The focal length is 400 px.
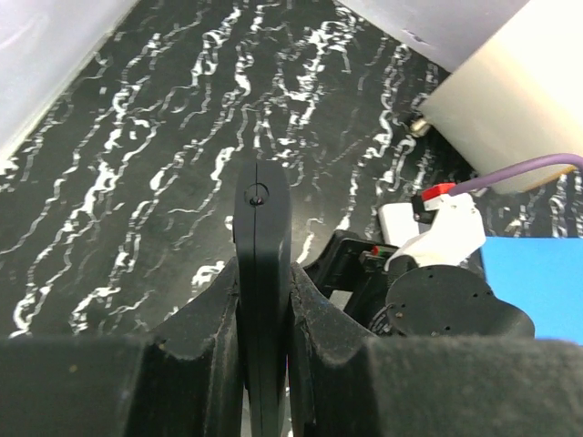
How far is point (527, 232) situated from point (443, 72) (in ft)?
0.970

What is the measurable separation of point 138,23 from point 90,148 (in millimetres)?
196

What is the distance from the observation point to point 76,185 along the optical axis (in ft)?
1.407

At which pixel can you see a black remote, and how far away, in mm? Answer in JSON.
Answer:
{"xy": [261, 214], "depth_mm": 90}

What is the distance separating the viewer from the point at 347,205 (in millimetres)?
534

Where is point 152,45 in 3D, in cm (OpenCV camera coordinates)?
(-18.4, -23.0, 51.2)

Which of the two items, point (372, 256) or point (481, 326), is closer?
point (481, 326)

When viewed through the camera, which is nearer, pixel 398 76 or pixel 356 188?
pixel 356 188

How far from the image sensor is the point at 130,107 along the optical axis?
0.476 meters

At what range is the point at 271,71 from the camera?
0.561 meters

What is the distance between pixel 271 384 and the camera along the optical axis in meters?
0.111

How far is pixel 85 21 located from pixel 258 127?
24.5 cm

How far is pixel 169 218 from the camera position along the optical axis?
1.483 feet

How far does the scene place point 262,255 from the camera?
0.087 meters

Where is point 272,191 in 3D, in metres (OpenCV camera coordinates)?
(-0.005, -0.006, 0.094)

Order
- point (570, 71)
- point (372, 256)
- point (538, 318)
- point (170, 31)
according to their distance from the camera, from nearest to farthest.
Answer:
point (372, 256) → point (570, 71) → point (170, 31) → point (538, 318)

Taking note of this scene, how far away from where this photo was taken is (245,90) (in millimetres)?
537

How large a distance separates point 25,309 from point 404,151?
520mm
